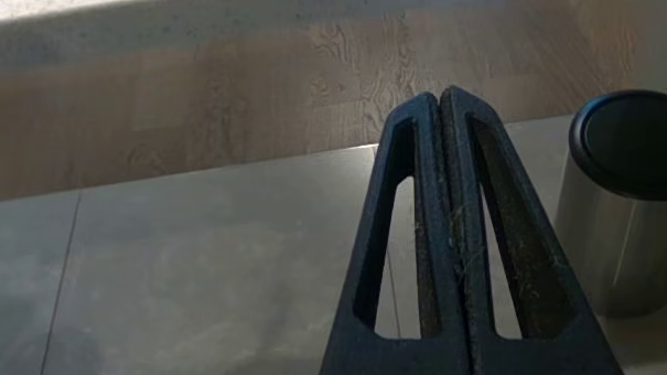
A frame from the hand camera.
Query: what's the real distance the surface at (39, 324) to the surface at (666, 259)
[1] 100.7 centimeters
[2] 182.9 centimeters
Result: 1
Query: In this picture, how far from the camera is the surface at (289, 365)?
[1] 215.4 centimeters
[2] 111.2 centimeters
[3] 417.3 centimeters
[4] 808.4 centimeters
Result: 2
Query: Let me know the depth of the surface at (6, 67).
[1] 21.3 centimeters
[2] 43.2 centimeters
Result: 2
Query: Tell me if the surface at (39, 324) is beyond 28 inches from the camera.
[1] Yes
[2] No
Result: 1
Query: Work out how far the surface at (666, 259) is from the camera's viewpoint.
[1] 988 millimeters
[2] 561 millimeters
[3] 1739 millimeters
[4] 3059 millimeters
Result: 1
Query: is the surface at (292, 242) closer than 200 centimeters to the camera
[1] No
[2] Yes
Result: 2
